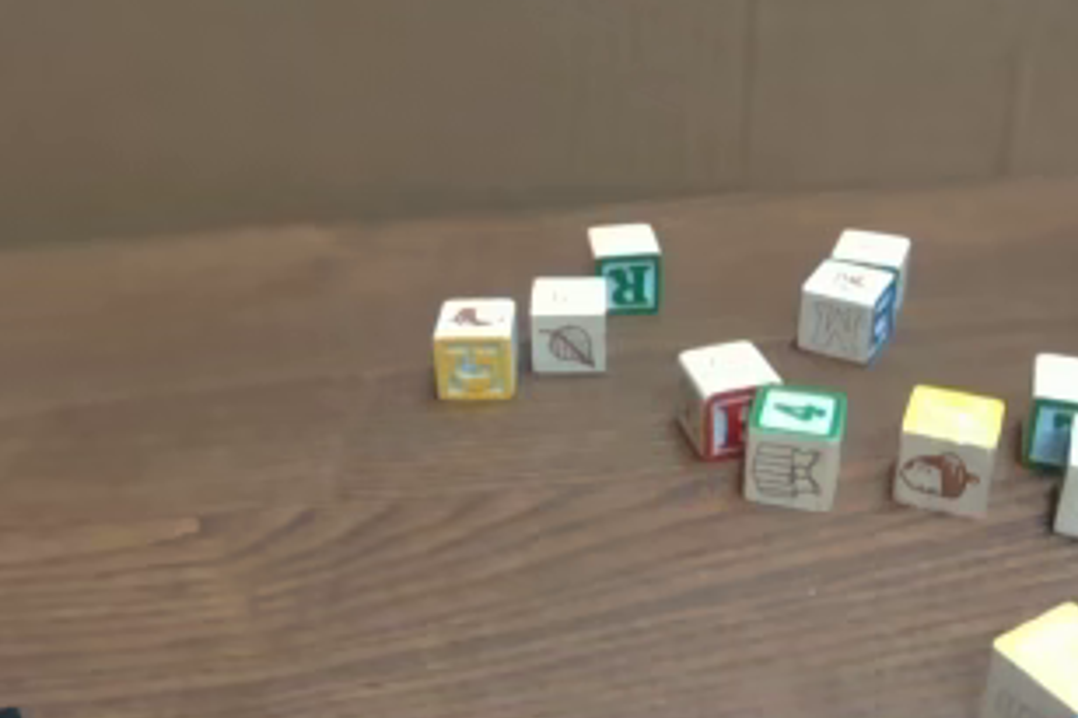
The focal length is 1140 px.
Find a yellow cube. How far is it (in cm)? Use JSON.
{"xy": [953, 422], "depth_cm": 37.7}
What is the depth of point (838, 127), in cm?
62.3
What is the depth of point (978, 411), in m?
0.380
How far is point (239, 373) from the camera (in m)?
0.483
